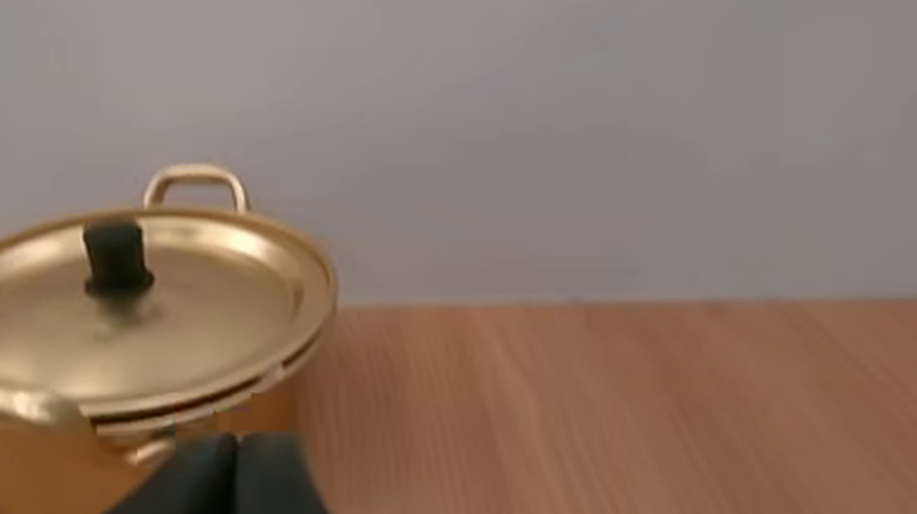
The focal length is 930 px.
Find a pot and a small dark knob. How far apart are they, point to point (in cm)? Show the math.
Pot: at (86, 342), depth: about 33.1 cm
Small dark knob: at (114, 242), depth: about 35.2 cm
Gap across the image: about 3.6 cm
Depth gap = 35.2 - 33.1 = 2.1 cm
Straight-line distance = sqrt(gap across the image^2 + depth gap^2) = sqrt(3.6^2 + 2.1^2) = 4.2 cm
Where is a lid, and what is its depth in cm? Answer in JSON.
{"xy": [150, 311], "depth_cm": 35.0}
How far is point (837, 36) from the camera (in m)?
0.450
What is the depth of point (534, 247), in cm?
49.9
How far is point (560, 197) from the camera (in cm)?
48.8
